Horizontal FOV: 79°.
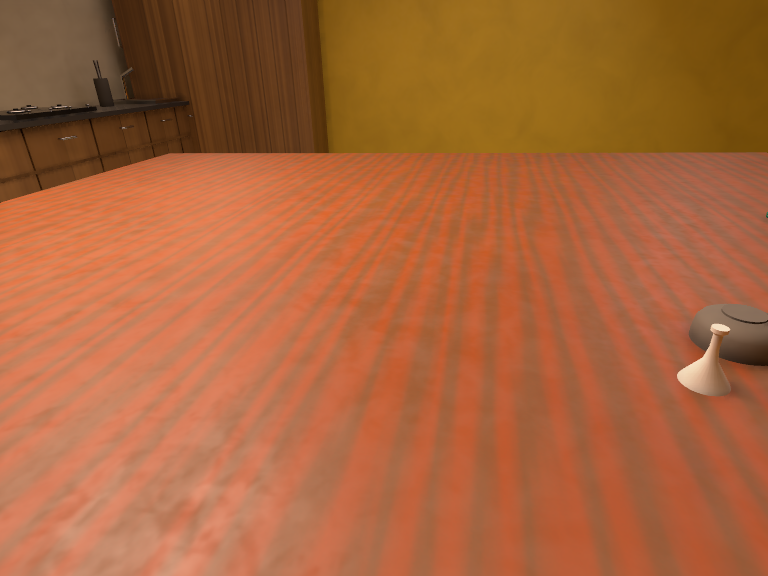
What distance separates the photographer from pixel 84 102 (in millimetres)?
3928

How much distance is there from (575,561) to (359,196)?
1.218m

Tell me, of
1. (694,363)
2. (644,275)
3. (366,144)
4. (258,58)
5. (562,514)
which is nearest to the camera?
(562,514)

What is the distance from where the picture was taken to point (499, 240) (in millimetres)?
1057

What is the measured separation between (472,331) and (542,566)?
14.33 inches

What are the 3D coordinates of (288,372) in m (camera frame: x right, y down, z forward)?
(-0.126, 0.112, 0.617)

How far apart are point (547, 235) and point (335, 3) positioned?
12.951 feet

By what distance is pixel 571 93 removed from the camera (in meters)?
4.109

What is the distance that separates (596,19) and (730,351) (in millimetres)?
4179

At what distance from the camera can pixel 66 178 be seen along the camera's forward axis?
303.3 centimetres

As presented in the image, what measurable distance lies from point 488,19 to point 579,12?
0.732 metres

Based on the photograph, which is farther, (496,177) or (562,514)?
(496,177)

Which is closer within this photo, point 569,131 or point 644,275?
point 644,275

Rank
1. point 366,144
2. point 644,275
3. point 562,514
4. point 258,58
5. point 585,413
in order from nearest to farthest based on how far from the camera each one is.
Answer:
1. point 562,514
2. point 585,413
3. point 644,275
4. point 258,58
5. point 366,144

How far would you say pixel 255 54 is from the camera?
397.5 cm

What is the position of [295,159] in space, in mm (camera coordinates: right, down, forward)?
(-397, -577, 2099)

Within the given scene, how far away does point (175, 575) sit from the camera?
1.219ft

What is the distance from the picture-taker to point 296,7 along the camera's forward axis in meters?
3.770

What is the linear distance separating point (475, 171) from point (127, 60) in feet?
12.868

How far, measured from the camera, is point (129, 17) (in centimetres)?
401.8

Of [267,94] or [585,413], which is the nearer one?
[585,413]

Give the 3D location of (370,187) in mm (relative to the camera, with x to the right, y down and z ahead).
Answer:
(-45, -336, 1563)

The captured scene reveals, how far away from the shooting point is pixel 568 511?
0.414 metres
